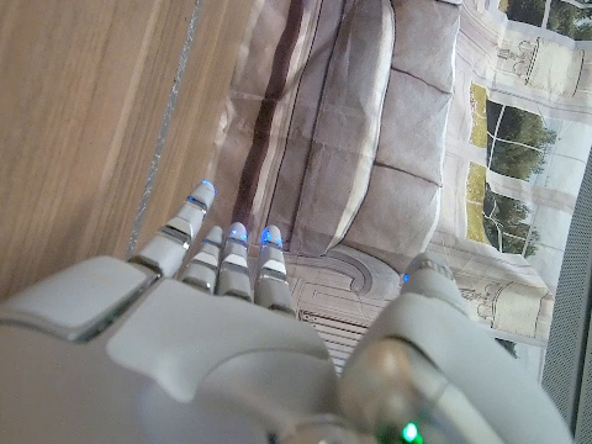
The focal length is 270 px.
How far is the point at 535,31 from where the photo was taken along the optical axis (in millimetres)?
731

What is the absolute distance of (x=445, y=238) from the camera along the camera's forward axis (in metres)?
0.557

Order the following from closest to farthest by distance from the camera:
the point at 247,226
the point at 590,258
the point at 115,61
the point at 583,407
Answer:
the point at 115,61 < the point at 247,226 < the point at 583,407 < the point at 590,258

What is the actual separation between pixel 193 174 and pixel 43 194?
1.005 feet

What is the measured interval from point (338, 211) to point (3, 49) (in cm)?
46.6

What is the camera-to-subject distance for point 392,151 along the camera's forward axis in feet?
1.793

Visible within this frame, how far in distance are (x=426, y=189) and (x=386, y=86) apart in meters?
0.197

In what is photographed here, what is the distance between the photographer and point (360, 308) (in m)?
0.590

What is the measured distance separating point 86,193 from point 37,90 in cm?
6.8

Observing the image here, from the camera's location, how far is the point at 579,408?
3.874 feet

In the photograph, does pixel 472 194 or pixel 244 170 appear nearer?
pixel 244 170

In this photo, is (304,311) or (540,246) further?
(540,246)

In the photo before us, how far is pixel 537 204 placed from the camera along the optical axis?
2.272 feet

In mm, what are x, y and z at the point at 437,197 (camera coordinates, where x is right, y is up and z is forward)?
(263, 41, 558)

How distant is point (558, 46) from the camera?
0.731 metres

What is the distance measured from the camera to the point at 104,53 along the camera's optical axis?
0.156 meters

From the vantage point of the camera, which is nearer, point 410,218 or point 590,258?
point 410,218

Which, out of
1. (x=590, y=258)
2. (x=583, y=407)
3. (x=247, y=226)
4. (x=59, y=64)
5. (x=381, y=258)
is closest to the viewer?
(x=59, y=64)

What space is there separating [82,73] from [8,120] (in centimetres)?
5.2

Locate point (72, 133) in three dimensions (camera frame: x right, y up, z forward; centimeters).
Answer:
(-12.8, 4.7, 14.3)

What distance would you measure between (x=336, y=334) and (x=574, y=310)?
1308 mm

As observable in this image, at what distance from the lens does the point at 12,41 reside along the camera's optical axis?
100 mm

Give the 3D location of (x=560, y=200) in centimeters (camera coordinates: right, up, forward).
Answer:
(58.4, 4.3, 69.1)
